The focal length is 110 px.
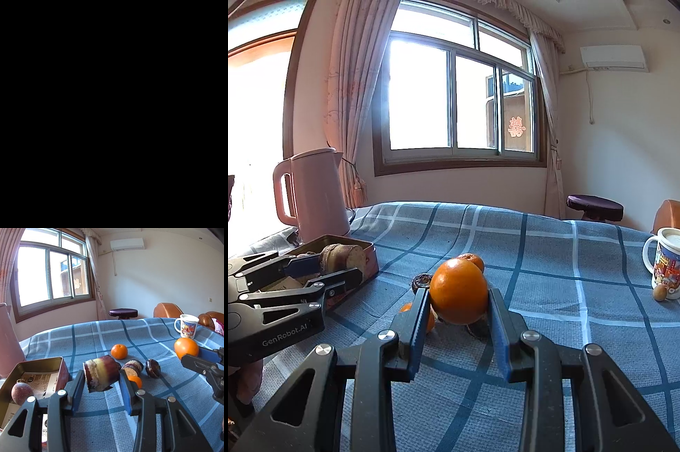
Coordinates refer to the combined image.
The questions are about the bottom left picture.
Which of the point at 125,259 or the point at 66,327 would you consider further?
the point at 125,259

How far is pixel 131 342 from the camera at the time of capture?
1.269 ft

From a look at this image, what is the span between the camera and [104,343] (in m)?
0.389

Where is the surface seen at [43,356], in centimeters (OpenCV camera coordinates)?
(-24.2, 5.8, 31.2)

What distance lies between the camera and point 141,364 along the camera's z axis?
0.222 meters

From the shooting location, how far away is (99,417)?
0.138m

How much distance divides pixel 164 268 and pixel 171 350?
2525 millimetres

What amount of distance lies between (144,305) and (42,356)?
97.75 inches

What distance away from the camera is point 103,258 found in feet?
6.827

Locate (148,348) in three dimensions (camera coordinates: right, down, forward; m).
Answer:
(0.126, 0.026, 0.341)

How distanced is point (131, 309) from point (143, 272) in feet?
3.314

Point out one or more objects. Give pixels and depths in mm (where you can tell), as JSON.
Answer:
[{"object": "stool", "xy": [123, 313], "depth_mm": 2008}, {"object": "dark fruit", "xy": [153, 368], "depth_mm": 208}, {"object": "printed mug", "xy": [187, 328], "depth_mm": 373}, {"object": "open gold tin", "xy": [42, 364], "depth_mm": 224}, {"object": "small orange", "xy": [138, 381]}, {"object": "mandarin", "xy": [119, 351], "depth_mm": 287}]

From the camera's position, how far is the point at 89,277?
2.036 meters

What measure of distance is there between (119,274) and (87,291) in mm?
900

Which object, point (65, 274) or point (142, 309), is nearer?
point (65, 274)

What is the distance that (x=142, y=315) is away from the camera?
2.499 m

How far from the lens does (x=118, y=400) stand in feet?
0.555

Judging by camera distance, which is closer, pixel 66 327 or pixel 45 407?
pixel 45 407
